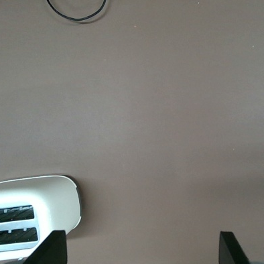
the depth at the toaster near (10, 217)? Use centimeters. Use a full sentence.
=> The toaster near (10, 217) lies at roughly 50.3 cm from the camera.
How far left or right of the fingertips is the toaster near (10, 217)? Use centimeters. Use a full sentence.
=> The lateral offset of the toaster near (10, 217) from the gripper fingertips is 28.0 cm left.
